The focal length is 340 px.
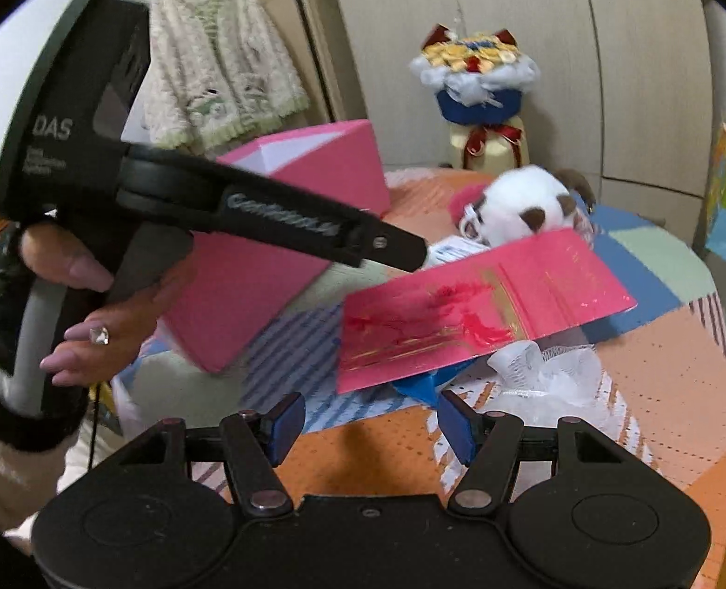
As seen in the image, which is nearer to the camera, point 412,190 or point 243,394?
point 243,394

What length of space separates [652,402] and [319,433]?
209 mm

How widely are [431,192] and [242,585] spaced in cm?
45.3

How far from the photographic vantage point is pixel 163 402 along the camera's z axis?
0.23 m

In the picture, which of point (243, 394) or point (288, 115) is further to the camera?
point (288, 115)

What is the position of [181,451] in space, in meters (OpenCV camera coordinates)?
(-0.042, 0.035, 0.065)

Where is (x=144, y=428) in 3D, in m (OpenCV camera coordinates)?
(-0.171, 0.100, 0.215)

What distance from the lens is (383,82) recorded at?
35.60 inches

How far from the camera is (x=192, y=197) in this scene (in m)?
0.10

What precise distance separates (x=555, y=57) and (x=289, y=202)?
936 mm

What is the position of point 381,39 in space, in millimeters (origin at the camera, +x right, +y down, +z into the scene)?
(48, -752, 811)

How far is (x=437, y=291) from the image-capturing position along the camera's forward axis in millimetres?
217

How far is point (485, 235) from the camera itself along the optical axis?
9.90 inches

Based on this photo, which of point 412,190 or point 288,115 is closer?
point 412,190

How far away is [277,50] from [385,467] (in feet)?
4.15

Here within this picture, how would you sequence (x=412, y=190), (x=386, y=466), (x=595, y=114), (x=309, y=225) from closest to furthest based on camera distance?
(x=309, y=225), (x=386, y=466), (x=412, y=190), (x=595, y=114)

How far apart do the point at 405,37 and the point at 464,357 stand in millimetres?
984

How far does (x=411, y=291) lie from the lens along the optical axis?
0.23m

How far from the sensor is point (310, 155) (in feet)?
0.93

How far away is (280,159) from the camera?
458mm

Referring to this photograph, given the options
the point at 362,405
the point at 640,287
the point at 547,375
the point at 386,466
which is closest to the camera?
the point at 547,375

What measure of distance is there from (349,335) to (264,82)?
1.15 metres

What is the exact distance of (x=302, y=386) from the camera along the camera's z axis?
224mm
